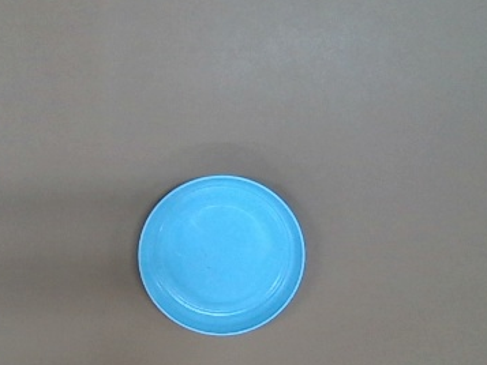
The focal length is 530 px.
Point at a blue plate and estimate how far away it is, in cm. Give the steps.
Pixel: (223, 252)
Edges: (138, 255), (304, 255)
Size in pixels = 304 - 138 = 166 px
Actual size: about 19.8 cm
Distance from the camera = focal length * actual size / size in pixels = 530 * 19.8 / 166 = 63.2 cm
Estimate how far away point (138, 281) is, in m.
0.663
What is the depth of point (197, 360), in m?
0.678
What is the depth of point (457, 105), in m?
0.610
